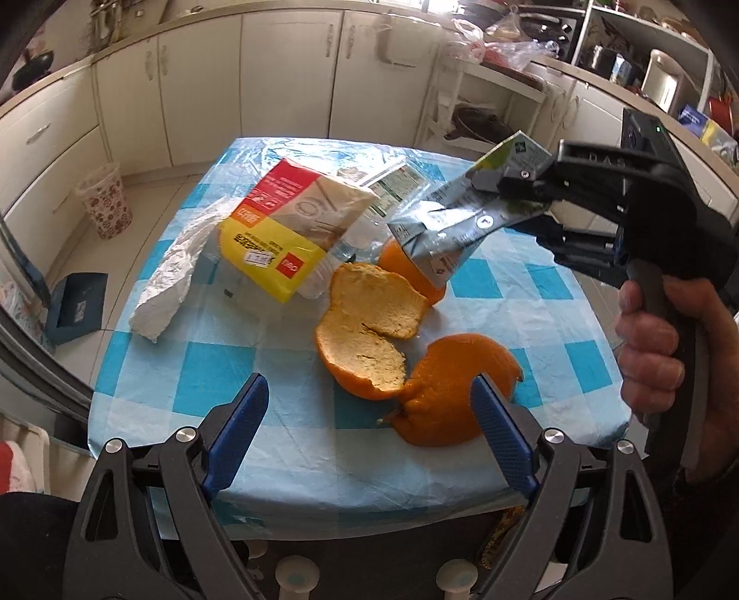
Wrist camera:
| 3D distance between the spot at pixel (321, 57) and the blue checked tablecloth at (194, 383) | 110.3 centimetres |
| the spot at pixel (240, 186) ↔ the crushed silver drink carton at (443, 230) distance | 27.4 centimetres |
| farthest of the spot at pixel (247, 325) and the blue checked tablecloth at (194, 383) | the spot at pixel (247, 325) |
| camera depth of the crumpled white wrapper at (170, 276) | 18.3 centimetres |
